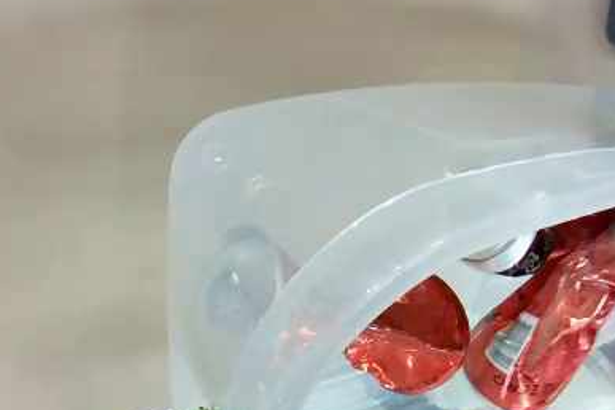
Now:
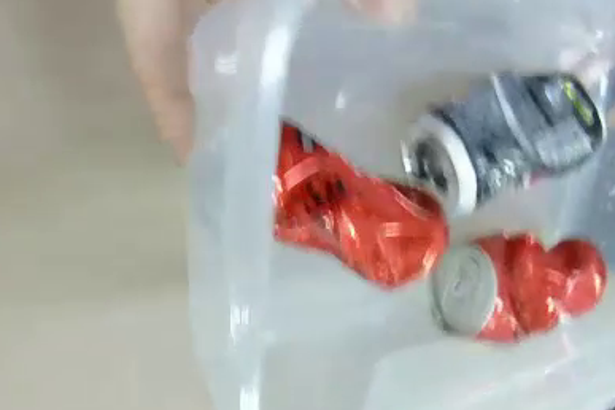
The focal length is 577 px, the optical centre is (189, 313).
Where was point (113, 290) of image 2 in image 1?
out of view
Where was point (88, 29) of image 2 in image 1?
out of view
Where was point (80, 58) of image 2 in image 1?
out of view
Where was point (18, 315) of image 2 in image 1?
out of view
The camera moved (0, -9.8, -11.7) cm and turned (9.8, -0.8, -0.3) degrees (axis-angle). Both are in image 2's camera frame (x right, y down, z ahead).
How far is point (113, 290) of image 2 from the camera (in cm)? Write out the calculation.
Match in image 1: out of view, so can't triangulate
Estimated depth: about 39.4 cm
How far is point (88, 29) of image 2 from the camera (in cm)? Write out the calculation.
Match in image 1: out of view, so can't triangulate
Estimated depth: about 31.1 cm
